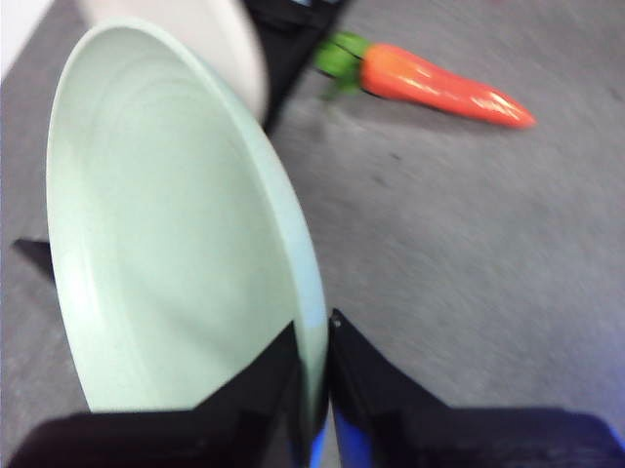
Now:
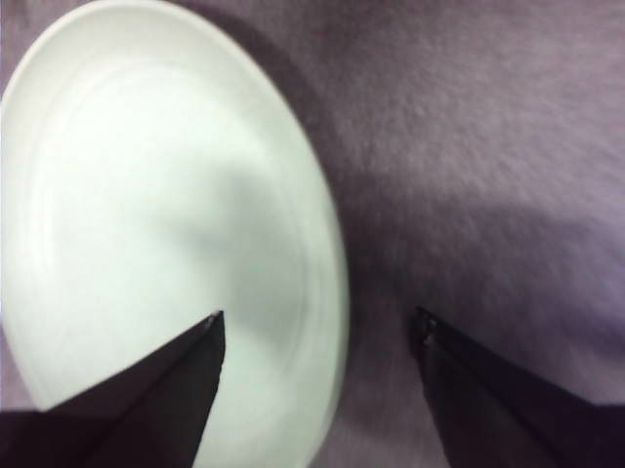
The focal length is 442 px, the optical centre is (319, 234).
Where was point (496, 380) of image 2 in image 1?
on the gripper
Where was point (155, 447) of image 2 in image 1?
on the gripper
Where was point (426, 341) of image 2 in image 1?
on the gripper
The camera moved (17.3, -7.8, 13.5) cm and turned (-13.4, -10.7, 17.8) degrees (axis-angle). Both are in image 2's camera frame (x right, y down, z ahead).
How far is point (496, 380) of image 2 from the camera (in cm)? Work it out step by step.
Match in image 1: it moves with the camera, so can't triangulate
Estimated depth ≈ 8.8 cm
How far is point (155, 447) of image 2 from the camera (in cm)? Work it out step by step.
Match in image 1: it moves with the camera, so can't triangulate
Estimated depth ≈ 8.8 cm
